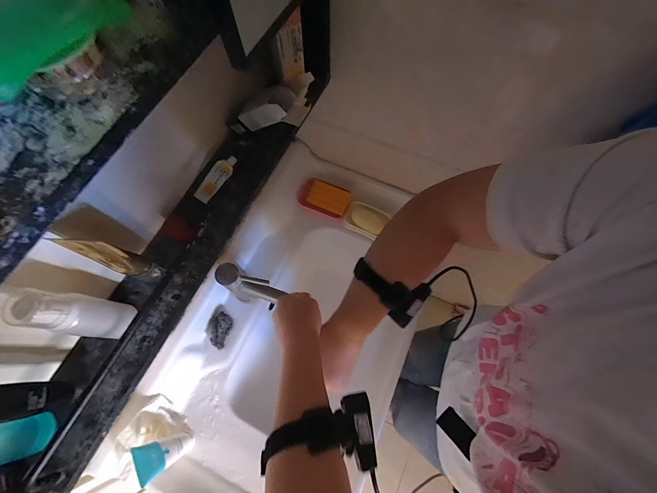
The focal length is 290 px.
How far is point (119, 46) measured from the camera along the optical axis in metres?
0.24

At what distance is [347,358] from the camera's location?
15.71 inches

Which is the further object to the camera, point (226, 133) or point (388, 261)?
point (226, 133)

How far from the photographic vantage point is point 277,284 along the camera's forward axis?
74.1 cm

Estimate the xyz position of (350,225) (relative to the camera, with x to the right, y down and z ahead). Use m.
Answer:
(0.059, -0.055, 0.761)

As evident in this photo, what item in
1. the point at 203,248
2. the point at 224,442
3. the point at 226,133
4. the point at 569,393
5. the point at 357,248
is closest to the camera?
the point at 569,393

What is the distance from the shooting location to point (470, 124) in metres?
0.52

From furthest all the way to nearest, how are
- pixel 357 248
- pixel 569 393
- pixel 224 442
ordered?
pixel 357 248 > pixel 224 442 > pixel 569 393

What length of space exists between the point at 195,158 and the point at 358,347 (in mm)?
369

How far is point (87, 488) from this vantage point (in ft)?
1.71

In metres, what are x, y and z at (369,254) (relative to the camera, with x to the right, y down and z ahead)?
(0.052, 0.010, 0.367)

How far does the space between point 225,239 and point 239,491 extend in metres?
0.52

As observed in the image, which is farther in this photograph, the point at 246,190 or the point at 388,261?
the point at 246,190

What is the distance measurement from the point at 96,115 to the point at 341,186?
63.6 cm

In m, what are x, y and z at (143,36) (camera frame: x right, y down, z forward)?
(-0.158, -0.179, 0.245)

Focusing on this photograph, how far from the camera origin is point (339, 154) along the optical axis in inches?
29.78

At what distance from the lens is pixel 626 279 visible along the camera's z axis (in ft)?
0.64

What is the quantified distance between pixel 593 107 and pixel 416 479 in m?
1.42

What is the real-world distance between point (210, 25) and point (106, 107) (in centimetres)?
12.0

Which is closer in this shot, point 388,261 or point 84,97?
point 84,97

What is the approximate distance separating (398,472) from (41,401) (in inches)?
53.17

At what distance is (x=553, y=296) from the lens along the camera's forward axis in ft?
0.81

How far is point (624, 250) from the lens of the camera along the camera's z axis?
19.8 cm
